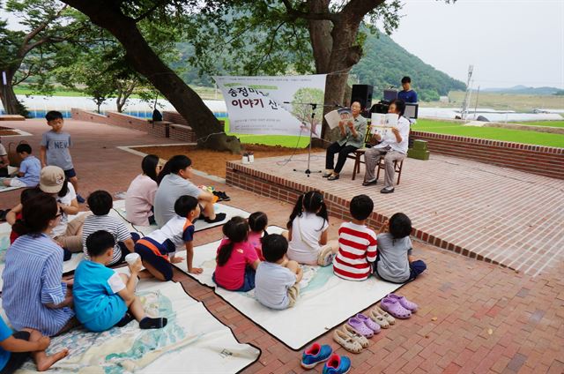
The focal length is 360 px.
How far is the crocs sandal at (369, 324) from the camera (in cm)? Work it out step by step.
Opposite edges: (359, 313), (380, 332)
True size ≈ 22.1 cm
Size in pixels = sqrt((380 - 359)^2 + (332 - 313)^2) = 28 px
Depth = focal length * true size / size in pixels = 360 * 22.1 / 28 = 284.1 cm
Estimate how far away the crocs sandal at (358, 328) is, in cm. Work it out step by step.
Opposite edges: (350, 318), (372, 337)
True size ≈ 22.4 cm
Size in pixels = sqrt((372 - 350)^2 + (337 - 318)^2) = 29 px
Depth = focal length * true size / size in pixels = 360 * 22.4 / 29 = 278.1 cm
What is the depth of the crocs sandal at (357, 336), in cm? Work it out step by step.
Opposite edges: (344, 324), (368, 345)
True size ≈ 24.1 cm
Size in pixels = sqrt((368 - 344)^2 + (345 - 324)^2) = 32 px
Depth = focal length * true size / size in pixels = 360 * 24.1 / 32 = 271.1 cm
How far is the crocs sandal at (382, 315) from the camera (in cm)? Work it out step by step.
Opposite edges: (372, 307), (395, 323)
True size ≈ 22.8 cm
Size in pixels = sqrt((395 - 372)^2 + (323 - 307)^2) = 28 px
Depth = focal length * true size / size in pixels = 360 * 22.8 / 28 = 293.1 cm
